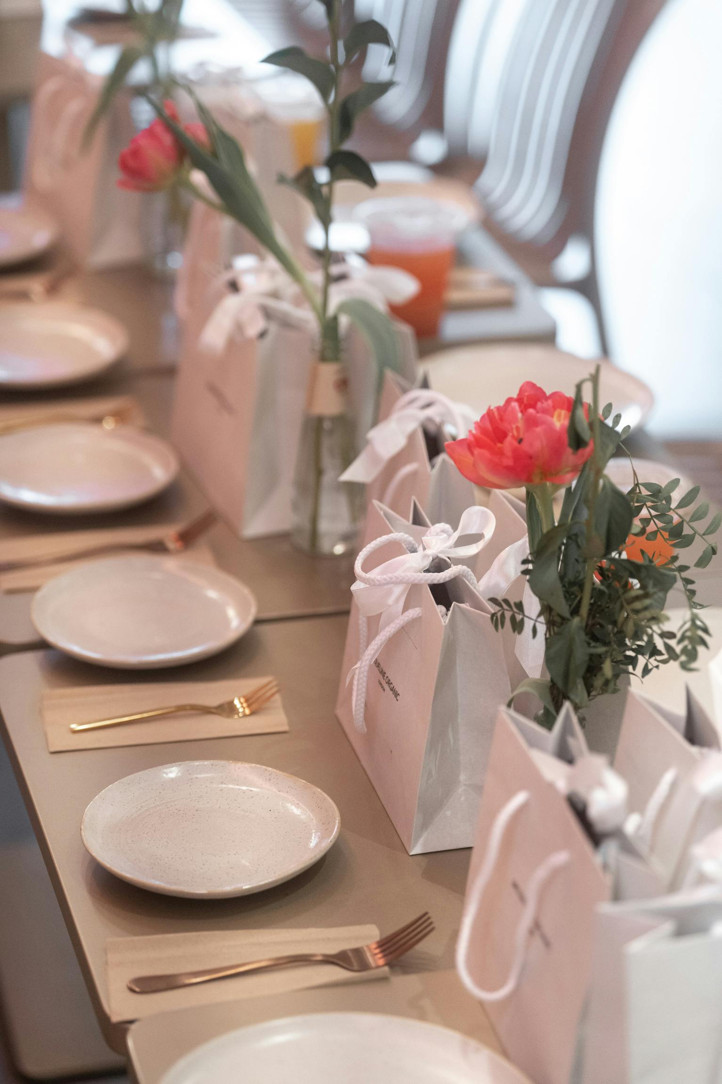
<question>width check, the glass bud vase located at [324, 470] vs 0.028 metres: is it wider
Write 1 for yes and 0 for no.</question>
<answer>1</answer>
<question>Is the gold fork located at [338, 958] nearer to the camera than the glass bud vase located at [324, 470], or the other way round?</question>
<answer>gold fork</answer>
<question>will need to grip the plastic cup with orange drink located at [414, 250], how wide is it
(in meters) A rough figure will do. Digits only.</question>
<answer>0.1</answer>
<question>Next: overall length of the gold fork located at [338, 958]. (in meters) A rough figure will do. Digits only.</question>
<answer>0.2</answer>
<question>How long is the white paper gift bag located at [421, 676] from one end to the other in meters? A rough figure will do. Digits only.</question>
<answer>0.2</answer>
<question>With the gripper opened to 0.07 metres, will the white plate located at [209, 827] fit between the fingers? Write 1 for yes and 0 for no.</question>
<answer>0</answer>
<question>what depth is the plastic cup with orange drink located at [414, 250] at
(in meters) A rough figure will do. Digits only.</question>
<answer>2.0</answer>
